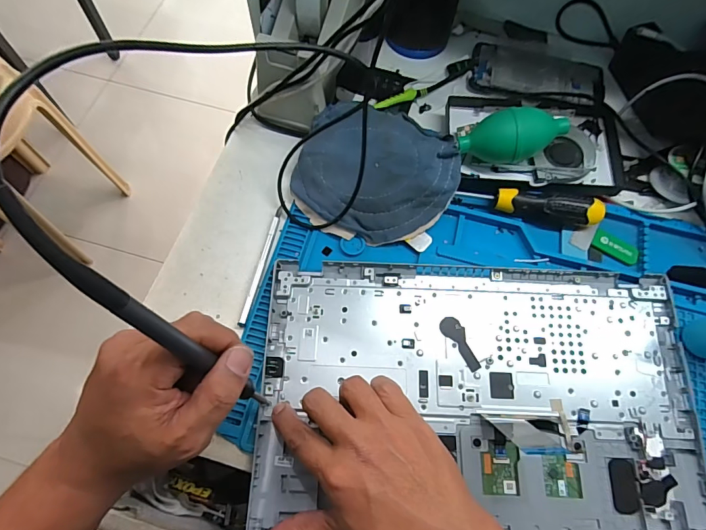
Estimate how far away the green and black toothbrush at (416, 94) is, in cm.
45.8
